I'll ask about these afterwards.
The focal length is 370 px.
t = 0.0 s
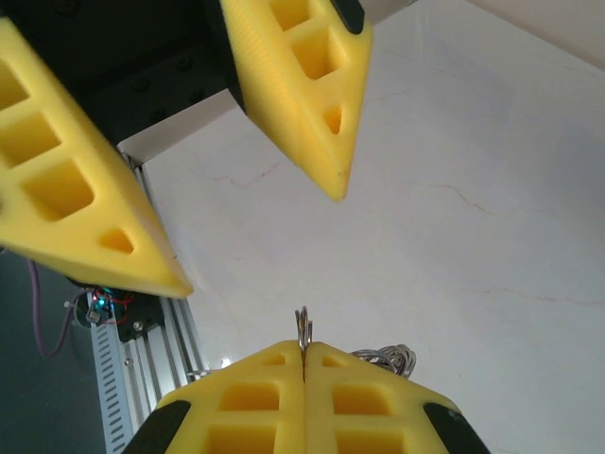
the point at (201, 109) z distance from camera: 77.7 cm.
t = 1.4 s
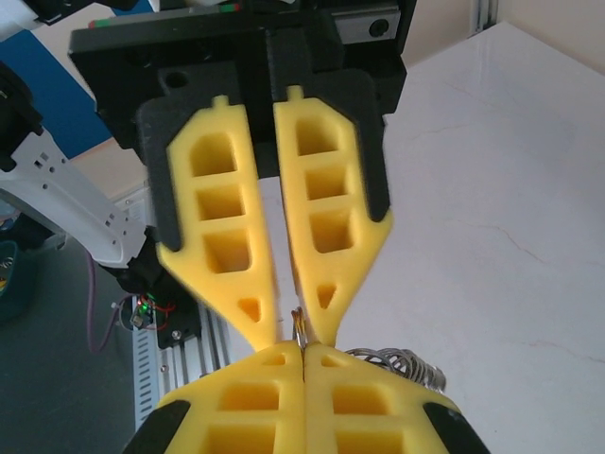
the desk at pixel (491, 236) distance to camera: 49.9 cm.
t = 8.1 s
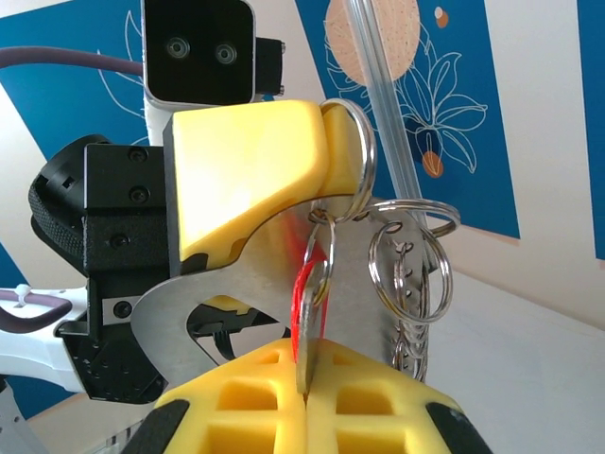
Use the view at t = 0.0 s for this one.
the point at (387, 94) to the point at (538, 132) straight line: 24.3 cm.
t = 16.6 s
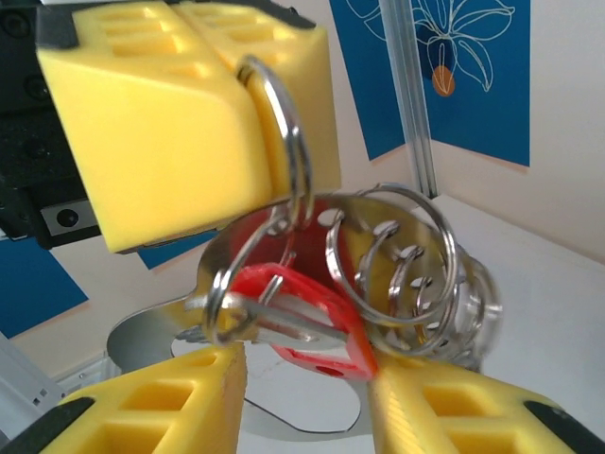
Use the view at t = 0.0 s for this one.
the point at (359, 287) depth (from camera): 48.4 cm.
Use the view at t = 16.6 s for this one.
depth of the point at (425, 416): 6.0 cm.
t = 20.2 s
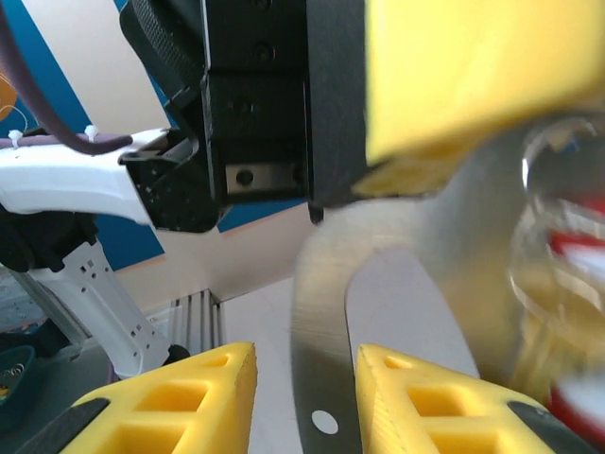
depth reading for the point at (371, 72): 7.2 cm.
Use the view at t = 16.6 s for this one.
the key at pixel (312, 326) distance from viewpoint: 6.7 cm.
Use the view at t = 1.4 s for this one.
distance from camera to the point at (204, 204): 9.2 cm.
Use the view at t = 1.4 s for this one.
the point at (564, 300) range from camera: 42.9 cm.
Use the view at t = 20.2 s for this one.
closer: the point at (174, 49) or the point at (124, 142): The point at (174, 49).
